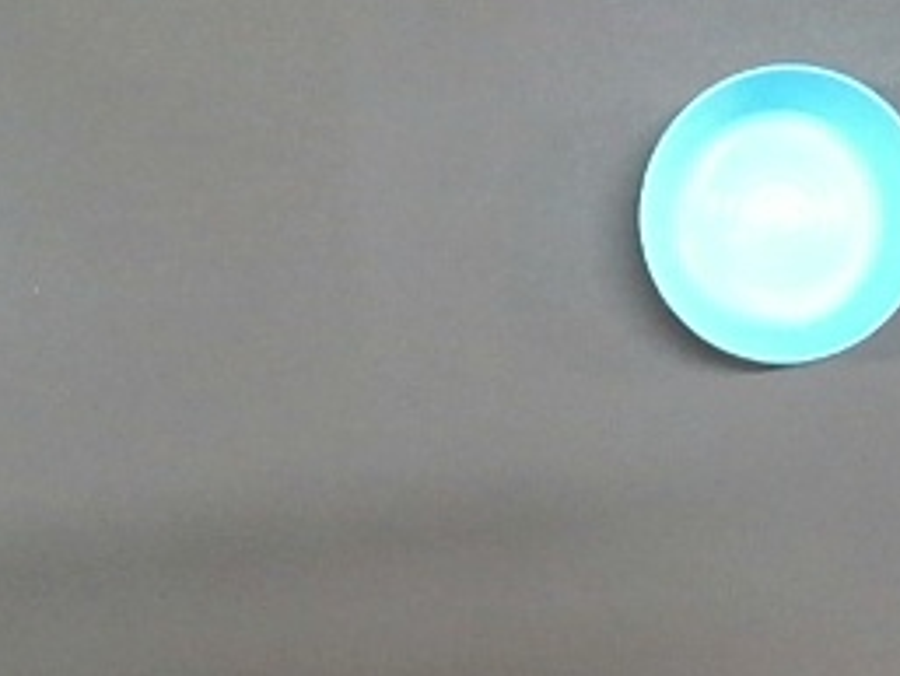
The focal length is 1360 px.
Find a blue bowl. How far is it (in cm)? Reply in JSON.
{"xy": [786, 187], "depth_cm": 58.8}
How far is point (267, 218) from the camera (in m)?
0.603
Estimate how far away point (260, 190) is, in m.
0.601
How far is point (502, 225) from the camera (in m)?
0.600
